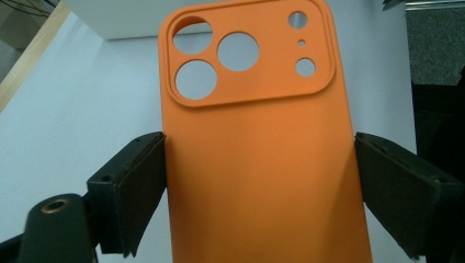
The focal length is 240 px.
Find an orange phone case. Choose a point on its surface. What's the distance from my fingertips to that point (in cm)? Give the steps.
Where the fingertips would meet: pixel (253, 147), depth ≈ 11.4 cm
Orange phone case: pixel (265, 202), depth ≈ 8.2 cm
Ahead = object depth - fingertip depth = 8.2 - 11.4 = -3.2 cm
Right of the fingertips ≈ 0.2 cm
Down from the fingertips ≈ 1.7 cm
Straight-line distance = sqrt(ahead^2 + right^2 + down^2) = sqrt((-3.2)^2 + 0.2^2 + 1.7^2) = 3.6 cm
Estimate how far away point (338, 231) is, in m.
0.080
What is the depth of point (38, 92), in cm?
33.9
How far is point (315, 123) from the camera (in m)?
0.084
